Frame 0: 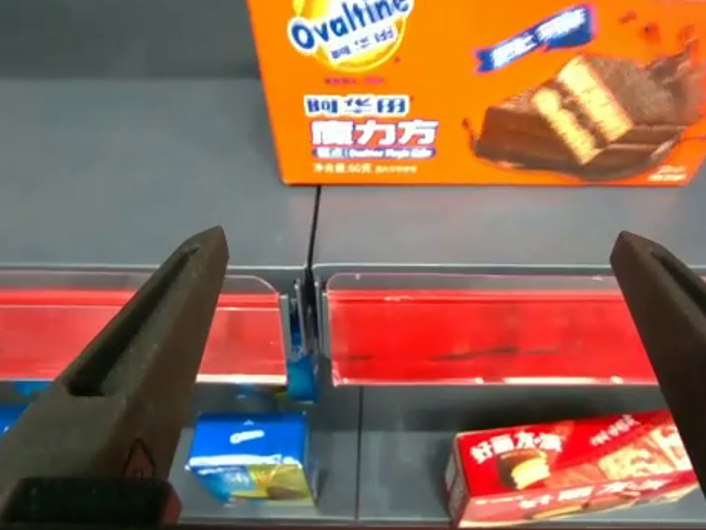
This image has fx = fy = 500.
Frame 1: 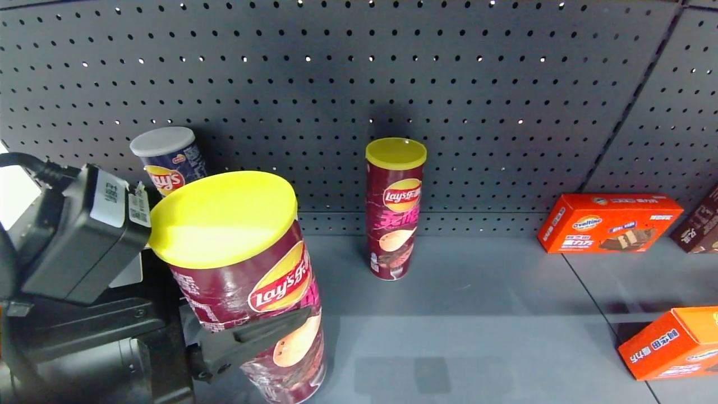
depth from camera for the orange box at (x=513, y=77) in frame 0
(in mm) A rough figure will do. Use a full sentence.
Relative to the camera, the orange box at (x=513, y=77) in frame 0 sits at a depth of 187 millimeters.
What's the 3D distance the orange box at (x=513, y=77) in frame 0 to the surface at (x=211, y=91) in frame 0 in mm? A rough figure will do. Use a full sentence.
Measured point to point, the orange box at (x=513, y=77) in frame 0 and the surface at (x=211, y=91) in frame 0 are 154 millimeters apart.
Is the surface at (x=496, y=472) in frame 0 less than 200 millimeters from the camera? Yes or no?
no
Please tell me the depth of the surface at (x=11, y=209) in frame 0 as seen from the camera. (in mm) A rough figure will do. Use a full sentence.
The photo places the surface at (x=11, y=209) in frame 0 at a depth of 219 millimeters.
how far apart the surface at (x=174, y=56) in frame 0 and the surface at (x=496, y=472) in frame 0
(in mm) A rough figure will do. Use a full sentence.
The distance from the surface at (x=174, y=56) in frame 0 to the surface at (x=496, y=472) in frame 0 is 401 millimeters.
